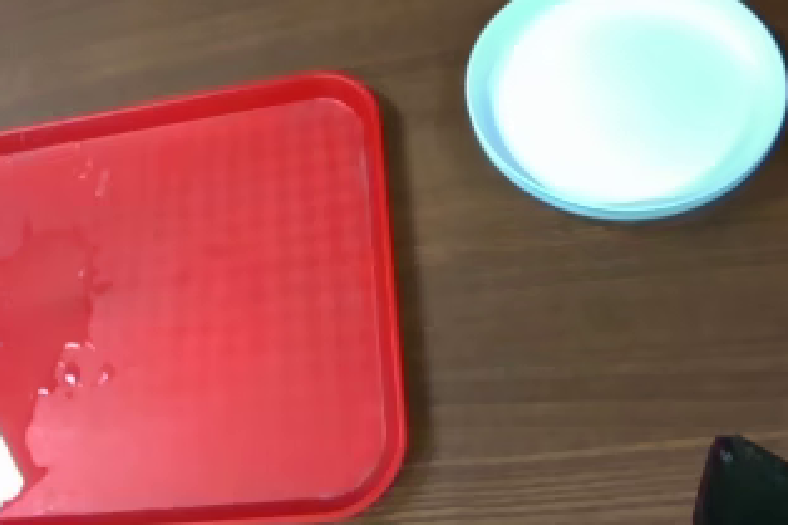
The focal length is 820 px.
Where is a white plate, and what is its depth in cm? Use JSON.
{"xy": [628, 71], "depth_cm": 52.8}
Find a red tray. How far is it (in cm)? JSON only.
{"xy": [116, 335], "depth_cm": 52.9}
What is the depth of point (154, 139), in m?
0.61
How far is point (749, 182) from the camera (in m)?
0.47
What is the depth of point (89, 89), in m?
0.65
